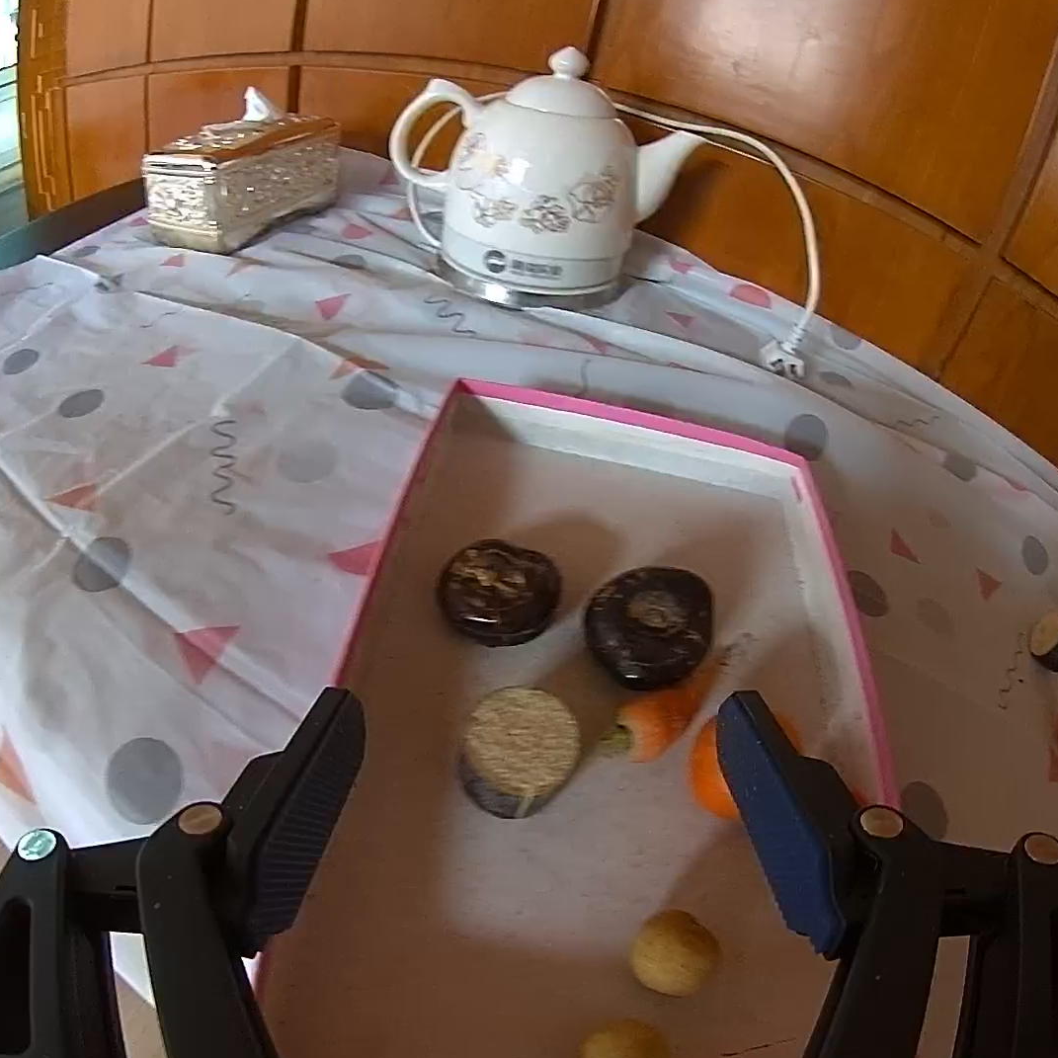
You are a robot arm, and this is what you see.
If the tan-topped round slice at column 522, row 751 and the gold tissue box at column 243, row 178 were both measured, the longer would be the gold tissue box.
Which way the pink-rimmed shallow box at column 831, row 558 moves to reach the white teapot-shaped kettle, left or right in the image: left.
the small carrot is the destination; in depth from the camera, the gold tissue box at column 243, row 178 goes closer
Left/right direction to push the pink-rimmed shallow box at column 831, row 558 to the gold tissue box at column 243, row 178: left.
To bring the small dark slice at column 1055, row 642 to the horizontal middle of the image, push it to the left.
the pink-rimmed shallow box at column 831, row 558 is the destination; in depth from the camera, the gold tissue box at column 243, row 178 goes closer
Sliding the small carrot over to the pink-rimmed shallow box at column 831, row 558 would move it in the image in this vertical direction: up.
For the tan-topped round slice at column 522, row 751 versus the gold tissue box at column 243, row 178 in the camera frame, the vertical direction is down.
